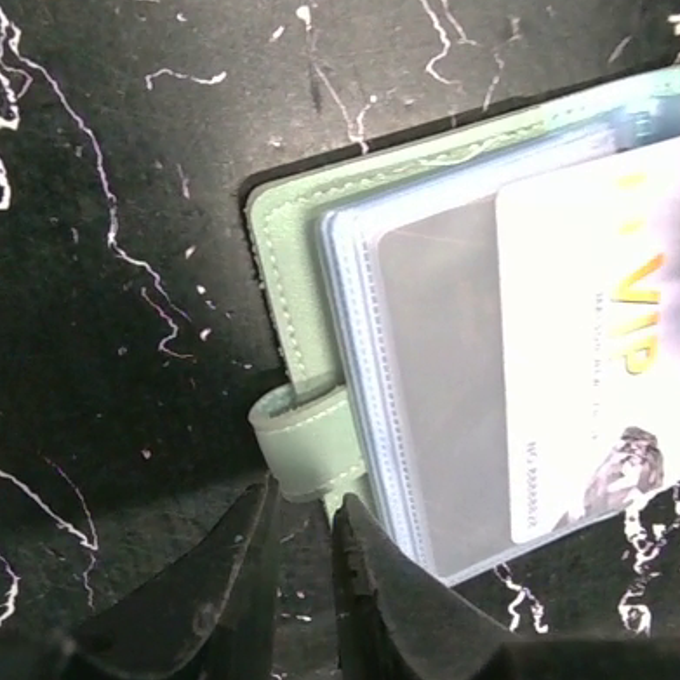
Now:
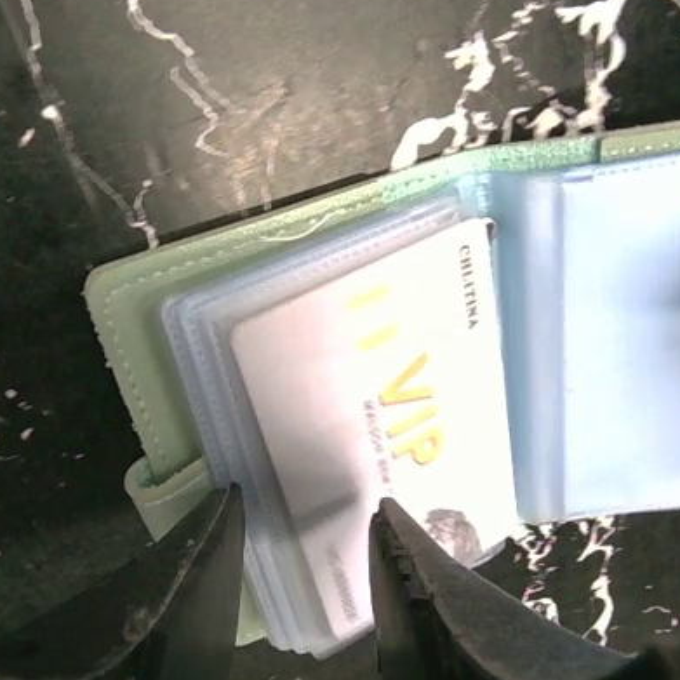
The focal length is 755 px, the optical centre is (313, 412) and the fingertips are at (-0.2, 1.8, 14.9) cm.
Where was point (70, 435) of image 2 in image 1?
[243, 342]
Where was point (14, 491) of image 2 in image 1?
[180, 391]
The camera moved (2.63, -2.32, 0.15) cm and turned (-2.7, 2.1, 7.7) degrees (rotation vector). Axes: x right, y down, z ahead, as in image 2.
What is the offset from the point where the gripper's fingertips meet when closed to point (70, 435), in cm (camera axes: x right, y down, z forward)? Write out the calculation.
Match in image 1: (243, 342)
Lens distortion: small
With the camera's turn undone = (243, 342) rotated by (2.7, -2.1, -7.7) degrees = (203, 318)
Shift in x = 203 − 70 = 133 px
Pixels from centre = 203 − 313 = -110 px
Depth = (focal length × move right − pixels from centre × move ahead) / shift = (755 × 2.63 − (-110) × 0.15) / 133 = (1985.65 − (-16.5)) / 133 = 2002.15 / 133 = 15.1 cm
Right of the camera = (x − centre x) × depth / focal length = (70 − 313) × 15.1 / 755 = -4.9 cm
Down from the camera = (y − centre y) × depth / focal length = (435 − 412) × 15.1 / 755 = 0.5 cm
Offset = (right, down, depth) − fingertips = (-4.9, 0.5, 15.1) − (-0.2, 1.8, 14.9) = (-4.7, -1.3, 0.2) cm
Would the fingertips close on that exact spot? maybe
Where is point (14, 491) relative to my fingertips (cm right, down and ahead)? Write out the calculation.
Match in image 1: (180, 391)
Lens distortion: small
With the camera's turn undone = (180, 391) rotated by (2.7, -2.1, -7.7) degrees = (147, 375)
Shift in x = 147 − 14 = 133 px
Pixels from centre = 147 − 313 = -166 px
Depth = (focal length × move right − pixels from centre × move ahead) / shift = (755 × 2.63 − (-166) × 0.15) / 133 = (1985.65 − (-24.9)) / 133 = 2010.55 / 133 = 15.1 cm
Right of the camera = (x − centre x) × depth / focal length = (14 − 313) × 15.1 / 755 = -6.0 cm
Down from the camera = (y − centre y) × depth / focal length = (491 − 412) × 15.1 / 755 = 1.6 cm
Offset = (right, down, depth) − fingertips = (-6.0, 1.6, 15.1) − (-0.2, 1.8, 14.9) = (-5.8, -0.2, 0.2) cm
Would the fingertips close on that exact spot? no
